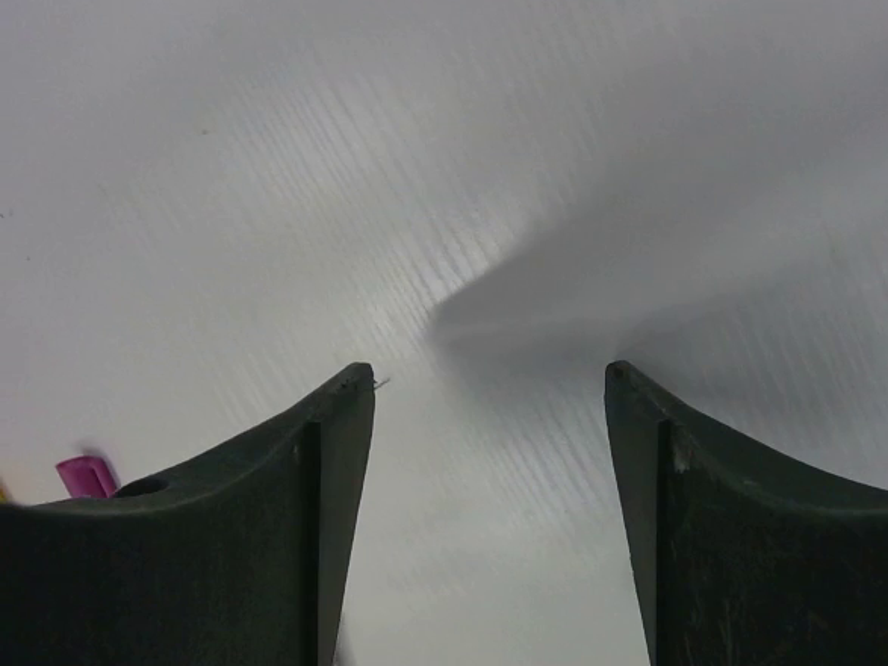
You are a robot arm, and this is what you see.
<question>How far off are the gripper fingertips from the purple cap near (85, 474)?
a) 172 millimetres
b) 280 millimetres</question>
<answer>a</answer>
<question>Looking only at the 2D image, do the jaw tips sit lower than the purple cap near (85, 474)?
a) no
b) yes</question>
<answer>a</answer>
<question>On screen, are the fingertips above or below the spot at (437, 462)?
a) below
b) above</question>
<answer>b</answer>
